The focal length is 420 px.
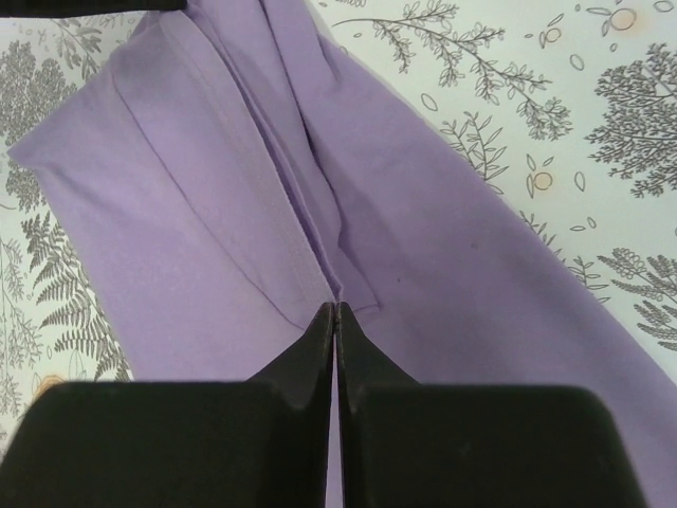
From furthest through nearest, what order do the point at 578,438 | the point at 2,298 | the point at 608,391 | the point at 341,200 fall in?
the point at 2,298
the point at 341,200
the point at 608,391
the point at 578,438

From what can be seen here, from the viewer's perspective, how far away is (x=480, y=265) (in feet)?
0.581

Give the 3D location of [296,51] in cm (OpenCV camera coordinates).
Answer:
(-2.2, -10.6, 21.1)

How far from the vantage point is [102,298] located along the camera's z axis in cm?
25.0

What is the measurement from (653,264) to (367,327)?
4.63 inches

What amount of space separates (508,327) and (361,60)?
149mm

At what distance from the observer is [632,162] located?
16.4cm

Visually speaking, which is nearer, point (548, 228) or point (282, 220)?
point (548, 228)

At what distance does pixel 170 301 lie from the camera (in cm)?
23.4

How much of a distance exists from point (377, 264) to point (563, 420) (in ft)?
0.531

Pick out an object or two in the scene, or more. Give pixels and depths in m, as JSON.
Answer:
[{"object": "cloth", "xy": [191, 212], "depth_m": 0.237}]

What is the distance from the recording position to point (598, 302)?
16.3cm

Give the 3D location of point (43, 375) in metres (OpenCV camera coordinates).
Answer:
(-0.209, 0.082, 0.291)

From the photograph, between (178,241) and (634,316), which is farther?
(178,241)

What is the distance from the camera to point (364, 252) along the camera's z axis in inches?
7.72

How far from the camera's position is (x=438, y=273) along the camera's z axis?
0.601 feet

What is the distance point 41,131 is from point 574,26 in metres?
0.325

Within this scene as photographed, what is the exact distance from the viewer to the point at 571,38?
176 millimetres
